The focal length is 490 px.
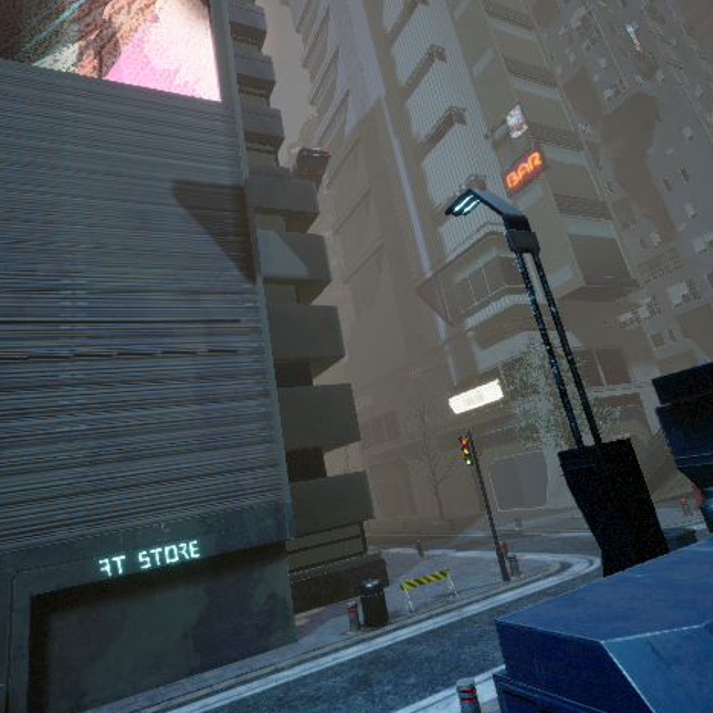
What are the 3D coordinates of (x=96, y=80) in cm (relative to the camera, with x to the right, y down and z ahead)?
(-746, -795, 1325)

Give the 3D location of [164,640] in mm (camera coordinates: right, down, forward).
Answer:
(-3974, 5783, 10482)

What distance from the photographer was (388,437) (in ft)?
147

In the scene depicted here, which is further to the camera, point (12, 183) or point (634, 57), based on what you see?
point (634, 57)

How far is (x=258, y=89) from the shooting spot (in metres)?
20.4

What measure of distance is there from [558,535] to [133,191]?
19.3 meters

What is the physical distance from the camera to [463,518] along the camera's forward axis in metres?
32.9

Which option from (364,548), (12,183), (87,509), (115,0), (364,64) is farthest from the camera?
(364,64)

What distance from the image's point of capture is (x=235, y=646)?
1104 centimetres

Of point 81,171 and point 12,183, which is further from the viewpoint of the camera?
point 81,171

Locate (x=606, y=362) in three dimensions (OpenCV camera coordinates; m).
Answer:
(16.61, 0.26, 33.00)

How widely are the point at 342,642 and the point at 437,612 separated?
2386 millimetres

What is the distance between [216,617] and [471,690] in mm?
6681

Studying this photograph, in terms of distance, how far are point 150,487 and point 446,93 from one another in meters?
34.5

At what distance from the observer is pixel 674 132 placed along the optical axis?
40.4m

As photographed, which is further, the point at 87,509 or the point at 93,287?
the point at 93,287

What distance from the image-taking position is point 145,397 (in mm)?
11411

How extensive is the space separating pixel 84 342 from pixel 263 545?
631 cm

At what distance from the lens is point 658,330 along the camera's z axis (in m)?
43.0

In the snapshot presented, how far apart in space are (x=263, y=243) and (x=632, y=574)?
15.7 m

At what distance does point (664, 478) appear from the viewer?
893 inches

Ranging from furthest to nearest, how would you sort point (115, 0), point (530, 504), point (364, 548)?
point (115, 0), point (530, 504), point (364, 548)

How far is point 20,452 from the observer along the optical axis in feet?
32.9
